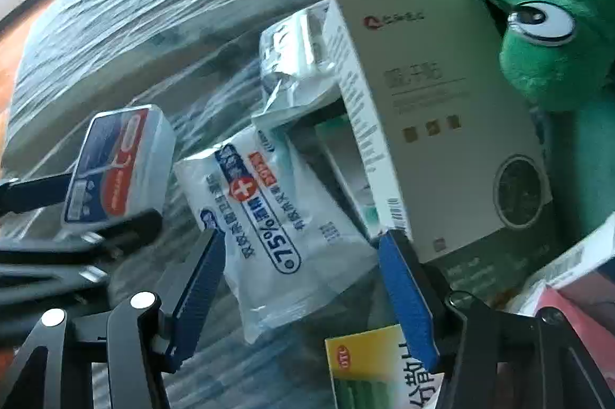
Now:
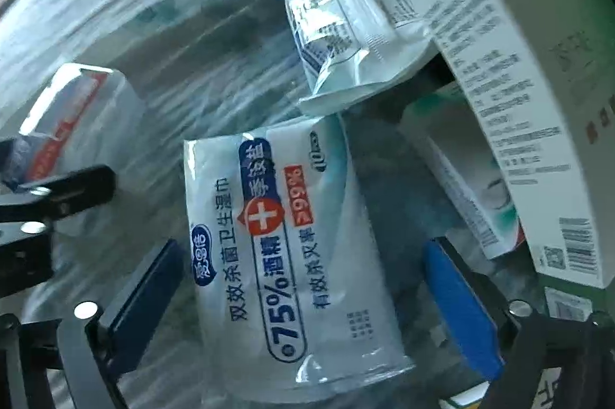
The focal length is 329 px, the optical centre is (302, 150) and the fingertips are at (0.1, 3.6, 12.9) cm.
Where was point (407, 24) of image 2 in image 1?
[327, 63]
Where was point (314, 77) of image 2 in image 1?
[267, 98]
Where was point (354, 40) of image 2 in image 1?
[291, 75]
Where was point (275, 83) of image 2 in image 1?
[243, 98]
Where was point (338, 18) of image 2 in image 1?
[286, 58]
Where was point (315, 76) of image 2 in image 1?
[267, 98]
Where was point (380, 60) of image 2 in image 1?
[305, 90]
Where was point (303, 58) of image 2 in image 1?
[262, 84]
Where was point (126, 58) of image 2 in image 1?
[139, 73]
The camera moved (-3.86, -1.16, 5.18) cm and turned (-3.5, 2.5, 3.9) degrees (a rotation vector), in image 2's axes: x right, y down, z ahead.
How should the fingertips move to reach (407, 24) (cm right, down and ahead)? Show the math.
Same point in image 1: (327, 63)
Lens distortion: too large to triangulate
Estimated depth ≈ 11.2 cm
Right of the camera ≈ 3.9 cm
Down from the camera ≈ -4.7 cm
Offset = (right, down, depth) - fingertips = (3.9, -4.7, 11.2) - (0.1, 3.6, 12.9) = (3.8, -8.3, -1.7) cm
Between the fingers? no
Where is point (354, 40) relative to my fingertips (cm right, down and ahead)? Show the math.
Same point in image 1: (291, 75)
Lens distortion: small
With the camera's turn undone = (291, 75) rotated by (3.5, -2.5, -3.9) degrees = (270, 55)
Shift in x = 270 - 354 = -84 px
Pixels from centre = 270 - 302 = -32 px
Depth = (focal length · move right - pixels from centre · move ahead) / shift = (329 · (-3.86) - (-32) · 5.18) / (-84) = (-1269.94 - (-165.76)) / (-84) = -1104.18 / (-84) = 13.1 cm
Right of the camera ≈ 2.1 cm
Down from the camera ≈ -4.6 cm
Offset = (right, down, depth) - fingertips = (2.1, -4.6, 13.1) - (0.1, 3.6, 12.9) = (2.0, -8.2, 0.2) cm
Between the fingers? no
